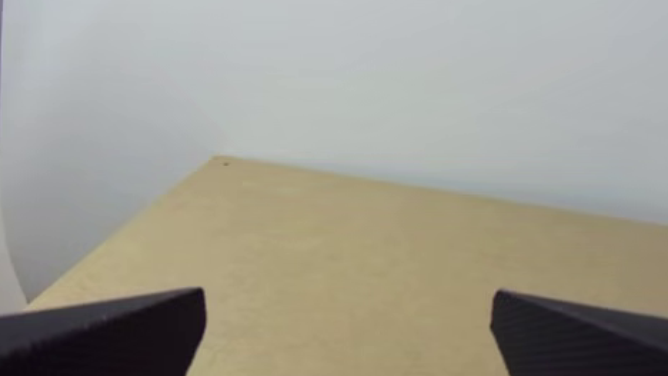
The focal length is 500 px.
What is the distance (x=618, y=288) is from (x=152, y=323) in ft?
1.37

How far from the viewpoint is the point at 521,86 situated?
0.52 metres

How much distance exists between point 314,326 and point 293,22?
14.03 inches

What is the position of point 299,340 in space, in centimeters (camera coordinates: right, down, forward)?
(-2.2, 9.6, 29.9)

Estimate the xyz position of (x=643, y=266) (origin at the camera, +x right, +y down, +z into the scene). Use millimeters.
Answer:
(309, 81, 422)

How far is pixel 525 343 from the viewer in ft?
0.29

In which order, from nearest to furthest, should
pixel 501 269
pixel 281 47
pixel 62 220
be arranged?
pixel 501 269, pixel 281 47, pixel 62 220

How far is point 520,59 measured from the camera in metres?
0.51

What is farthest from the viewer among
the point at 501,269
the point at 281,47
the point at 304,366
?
the point at 281,47

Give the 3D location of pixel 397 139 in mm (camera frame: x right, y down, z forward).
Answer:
(73, -56, 562)

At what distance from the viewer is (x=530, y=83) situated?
517mm

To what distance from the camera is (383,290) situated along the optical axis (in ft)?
1.18

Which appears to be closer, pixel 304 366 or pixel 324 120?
pixel 304 366

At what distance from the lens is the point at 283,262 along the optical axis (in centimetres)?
38.5

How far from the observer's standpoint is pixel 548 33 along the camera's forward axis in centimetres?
49.5

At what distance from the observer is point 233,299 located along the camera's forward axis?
0.33 metres

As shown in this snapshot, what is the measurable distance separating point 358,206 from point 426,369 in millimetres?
236

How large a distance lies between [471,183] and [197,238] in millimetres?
322

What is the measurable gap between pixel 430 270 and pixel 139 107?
42.5cm

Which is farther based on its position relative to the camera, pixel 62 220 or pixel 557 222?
pixel 62 220

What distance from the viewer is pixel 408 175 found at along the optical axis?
1.882ft

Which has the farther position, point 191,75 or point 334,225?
point 191,75

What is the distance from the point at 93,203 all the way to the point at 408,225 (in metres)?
0.46
